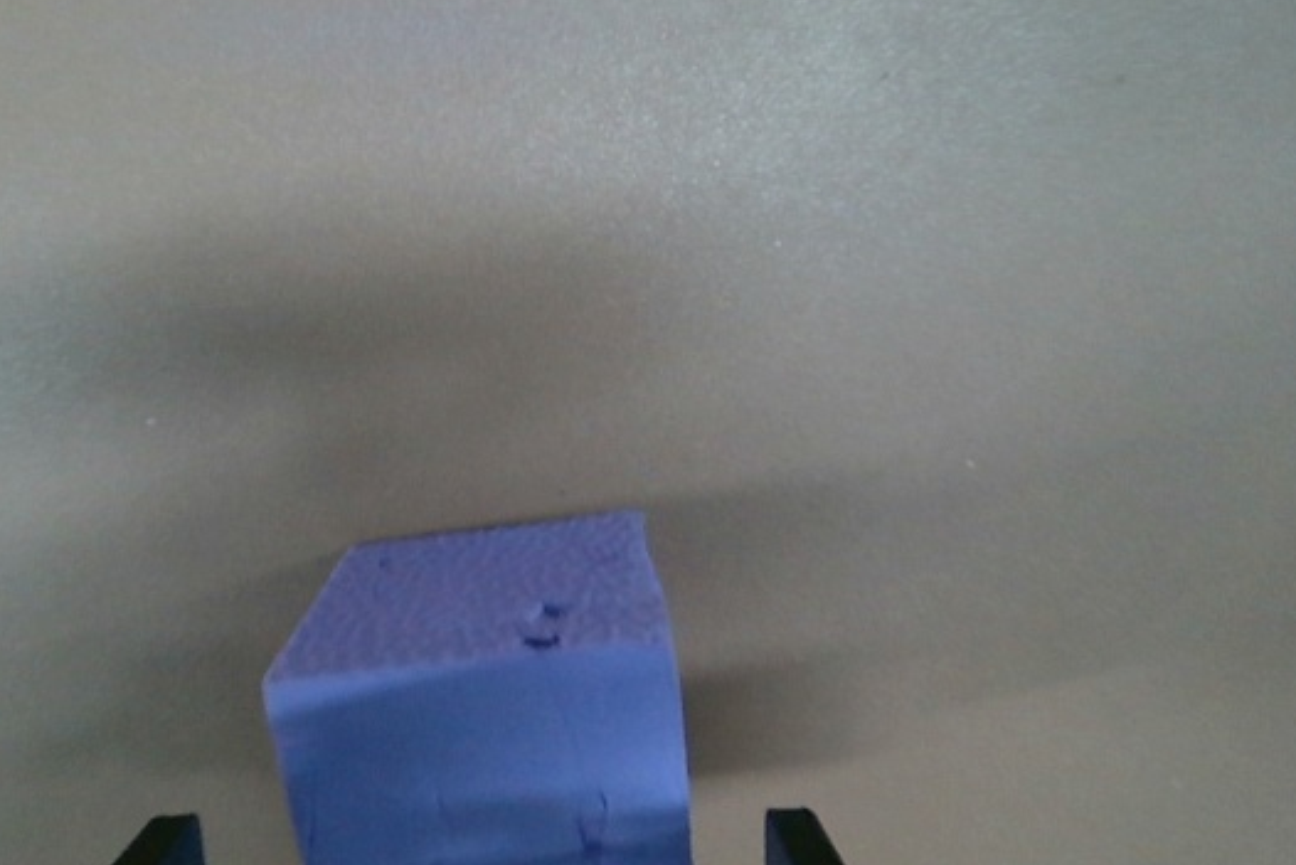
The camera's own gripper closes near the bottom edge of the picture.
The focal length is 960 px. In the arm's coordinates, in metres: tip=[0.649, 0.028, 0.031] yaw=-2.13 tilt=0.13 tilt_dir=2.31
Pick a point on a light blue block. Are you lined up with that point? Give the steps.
Light blue block: pixel (476, 696)
Where the gripper would land: (488, 824)
Error right in the image ≈ 0.001 m
Error up in the image ≈ 0.035 m
Image right, in the arm's axes = (cos(yaw), sin(yaw)) = (cos(-2.13), sin(-2.13)) = (-0.531, -0.848)
Image up, in the arm's axes = (-sin(yaw), cos(yaw)) = (0.848, -0.531)
Move = error right × image right + error up × image up = 0.001 × (-0.531, -0.848) + 0.035 × (0.848, -0.531) = (0.029, -0.019) m
Goal = tip + move = (0.649, 0.028) + (0.029, -0.019) = (0.678, 0.009) m
Distance to move = √(0.029² + (-0.019)²) = 0.035 m
Lined up (within 0.02 m)? 0.035 ≥ 0.02, so no
